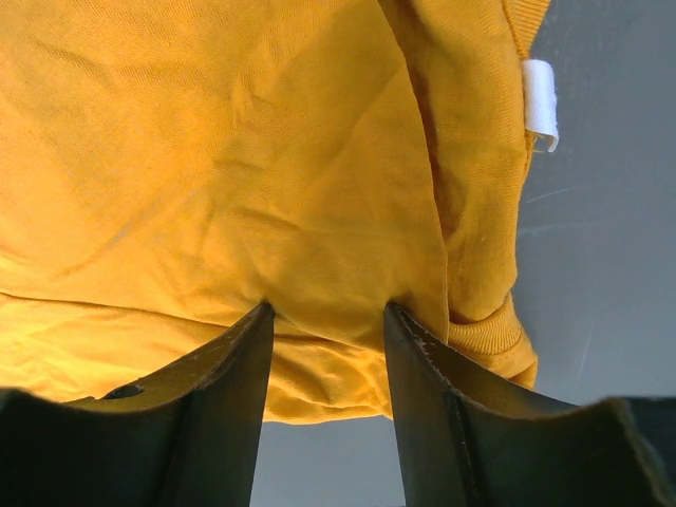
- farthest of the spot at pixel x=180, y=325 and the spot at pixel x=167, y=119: spot at pixel x=180, y=325
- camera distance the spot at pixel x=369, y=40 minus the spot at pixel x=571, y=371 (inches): -2.8
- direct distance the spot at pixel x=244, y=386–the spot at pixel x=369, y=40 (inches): 3.4
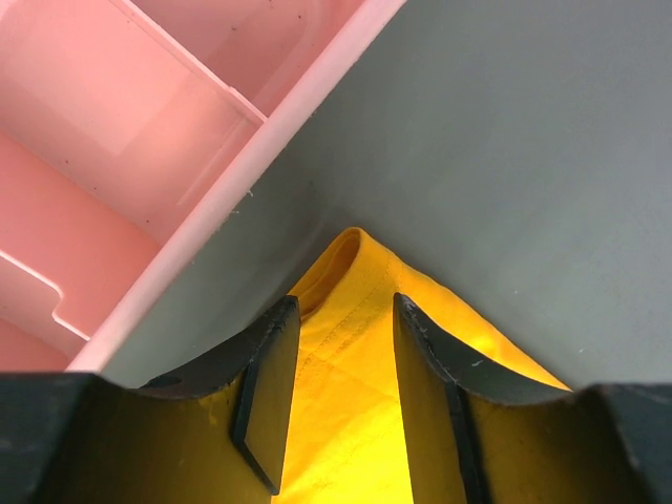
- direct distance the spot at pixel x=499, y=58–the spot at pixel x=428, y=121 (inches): 1.5
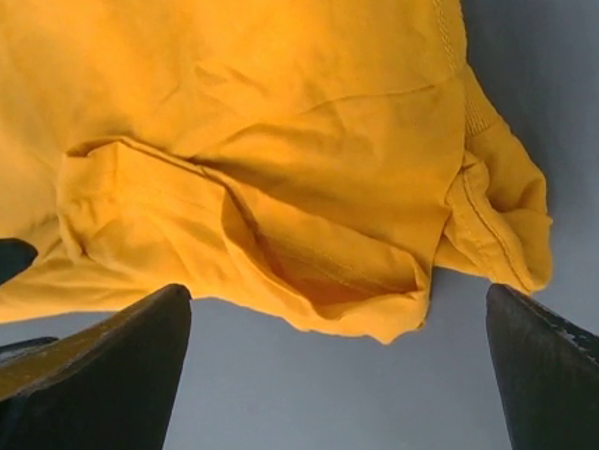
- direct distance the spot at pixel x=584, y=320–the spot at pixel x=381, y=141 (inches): 4.1
